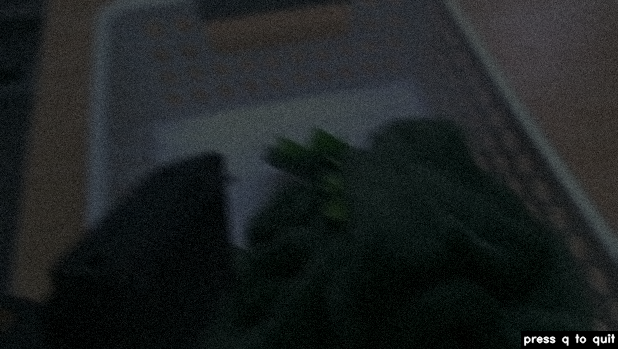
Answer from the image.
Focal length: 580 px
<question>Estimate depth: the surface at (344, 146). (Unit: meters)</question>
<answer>about 0.272 meters</answer>
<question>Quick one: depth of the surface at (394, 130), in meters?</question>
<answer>about 0.239 meters</answer>
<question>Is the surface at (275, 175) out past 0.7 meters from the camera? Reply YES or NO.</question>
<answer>NO</answer>
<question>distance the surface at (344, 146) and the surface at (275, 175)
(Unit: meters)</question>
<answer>about 0.052 meters</answer>
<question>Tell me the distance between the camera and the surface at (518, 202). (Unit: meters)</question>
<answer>about 0.208 meters</answer>
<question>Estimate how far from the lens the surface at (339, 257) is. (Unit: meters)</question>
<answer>about 0.183 meters</answer>
